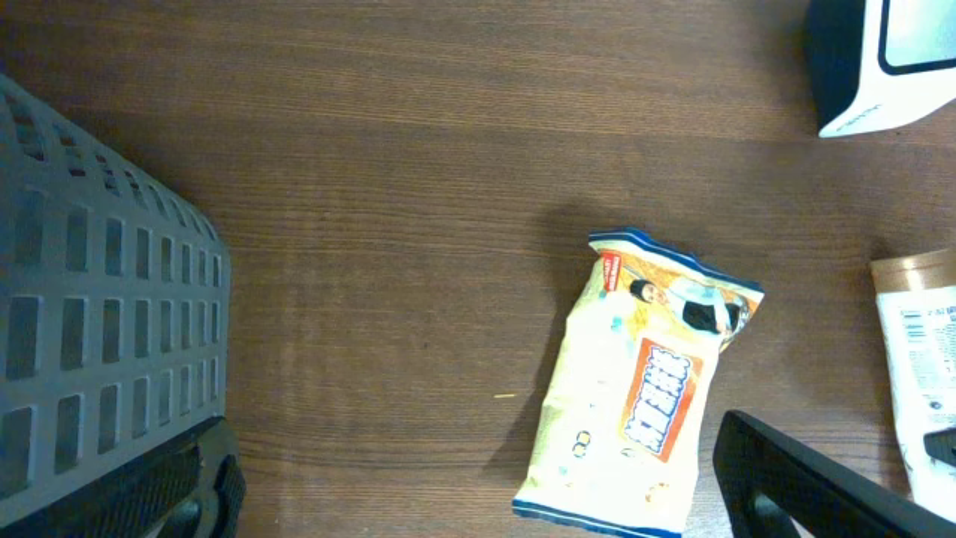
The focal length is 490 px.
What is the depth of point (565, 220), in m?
0.390
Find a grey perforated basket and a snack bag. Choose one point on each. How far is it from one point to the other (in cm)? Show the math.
Grey perforated basket: at (114, 256), depth ≈ 20.2 cm
Snack bag: at (662, 311), depth ≈ 33.8 cm
Difference across the image ≈ 28.3 cm
Depth difference = 33.8 − 20.2 = 13.6 cm
Straight-line distance = √(difference across the image² + depth difference²) = √(28.3² + 13.6²) = 31.4 cm
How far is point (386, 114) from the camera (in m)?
0.391
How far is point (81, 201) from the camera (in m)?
0.178
